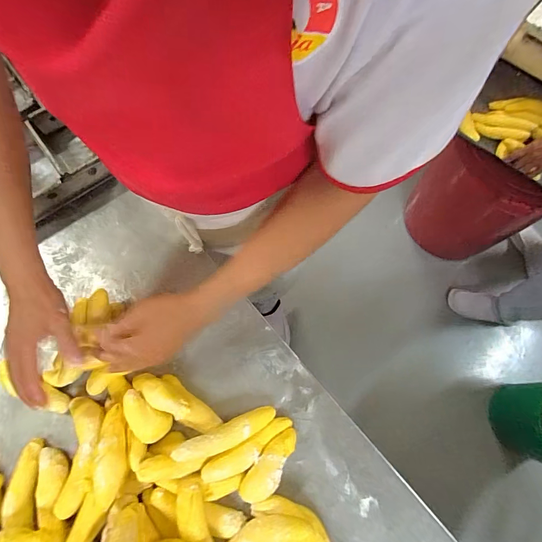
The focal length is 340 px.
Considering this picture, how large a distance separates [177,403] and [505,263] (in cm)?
149.7

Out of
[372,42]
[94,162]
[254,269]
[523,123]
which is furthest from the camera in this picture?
[523,123]

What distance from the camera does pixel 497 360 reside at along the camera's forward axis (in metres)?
1.345

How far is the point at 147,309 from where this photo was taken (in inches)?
17.61

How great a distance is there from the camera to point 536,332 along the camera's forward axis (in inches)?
50.98

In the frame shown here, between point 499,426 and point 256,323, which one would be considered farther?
point 499,426

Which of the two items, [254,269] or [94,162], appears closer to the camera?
[254,269]

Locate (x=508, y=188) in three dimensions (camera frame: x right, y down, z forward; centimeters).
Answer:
(65.8, -22.9, 95.0)

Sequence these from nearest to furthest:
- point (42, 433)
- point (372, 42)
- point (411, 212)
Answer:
1. point (372, 42)
2. point (42, 433)
3. point (411, 212)

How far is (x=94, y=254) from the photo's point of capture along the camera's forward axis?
587 millimetres

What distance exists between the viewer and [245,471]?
0.464 m

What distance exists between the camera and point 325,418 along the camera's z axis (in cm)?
50.7

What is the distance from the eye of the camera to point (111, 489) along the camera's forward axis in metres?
0.426

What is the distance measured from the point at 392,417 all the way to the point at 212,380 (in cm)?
113.9

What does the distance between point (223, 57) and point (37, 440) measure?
1.823 feet

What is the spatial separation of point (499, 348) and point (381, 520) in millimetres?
1208

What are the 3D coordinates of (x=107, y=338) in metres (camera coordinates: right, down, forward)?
(-0.211, 0.086, 0.441)

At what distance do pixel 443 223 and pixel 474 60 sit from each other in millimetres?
1279

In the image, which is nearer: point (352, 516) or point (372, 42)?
point (372, 42)

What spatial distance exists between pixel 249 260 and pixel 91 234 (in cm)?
33.9

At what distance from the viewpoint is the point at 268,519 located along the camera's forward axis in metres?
0.437

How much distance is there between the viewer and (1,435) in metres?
0.503

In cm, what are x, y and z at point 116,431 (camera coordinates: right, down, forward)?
(-20.3, 21.1, 45.0)
